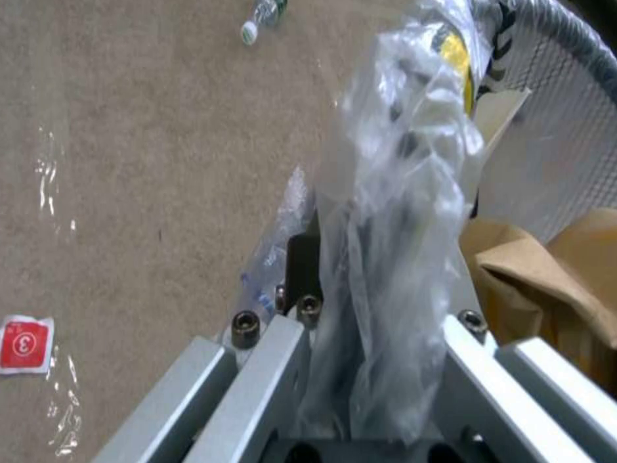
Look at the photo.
1. What's the depth of the spot at <21, 14> in this frame in mm? A rough figure will do. Reply in plain English.
I'd say 511 mm.
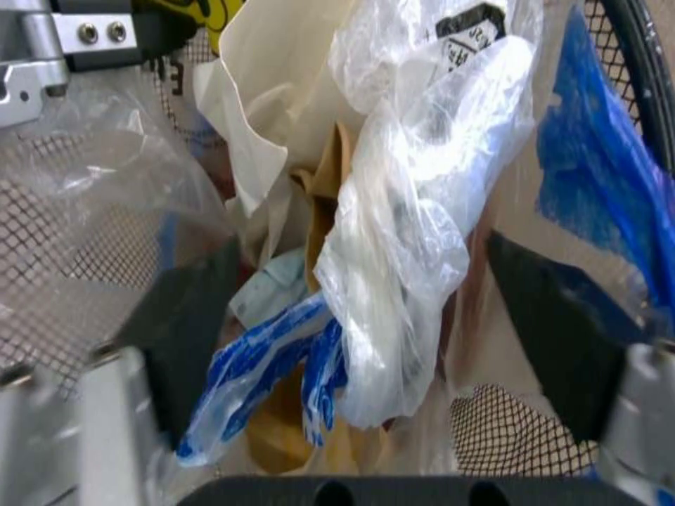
2. What's the depth of the spot at <145, 22> in this frame in mm? A rough figure will do. Reply in plain English.
I'd say 145 mm.
